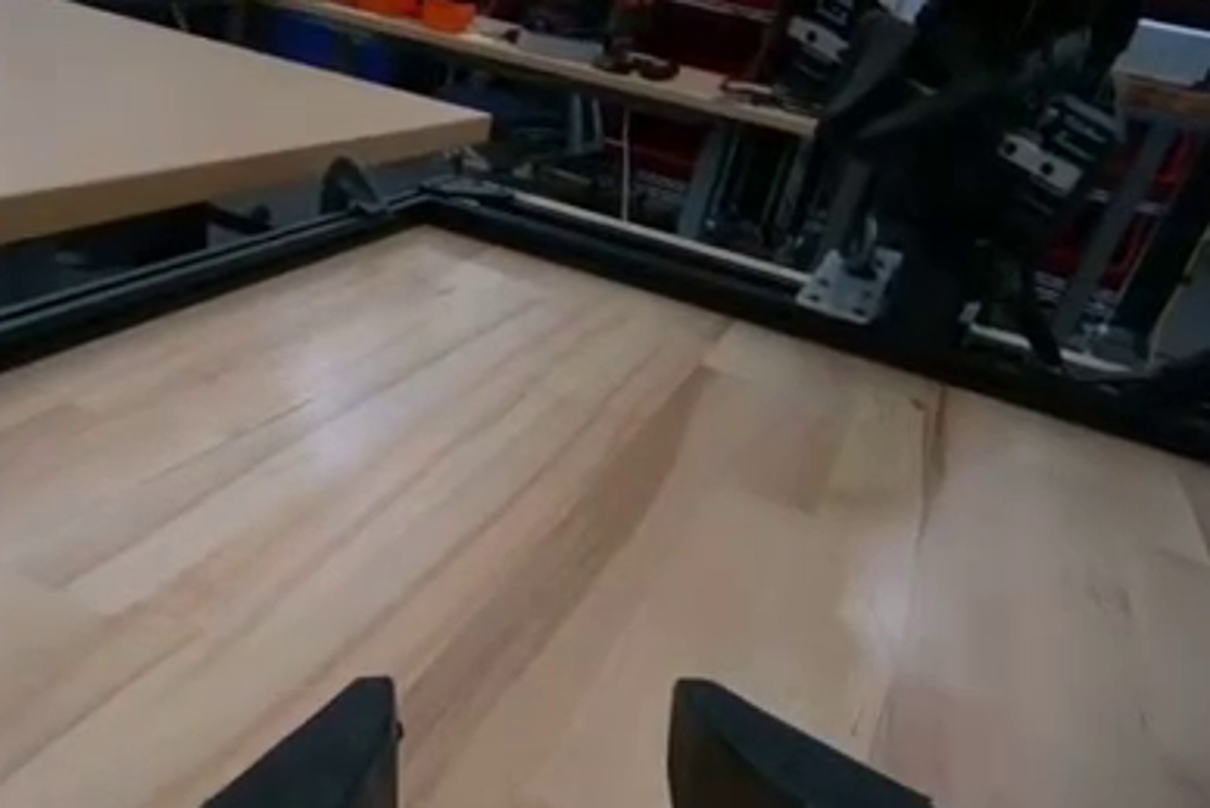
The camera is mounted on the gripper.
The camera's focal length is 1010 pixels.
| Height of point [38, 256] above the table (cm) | 0.0 |
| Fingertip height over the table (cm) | 13.1 |
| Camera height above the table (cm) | 20.3 |
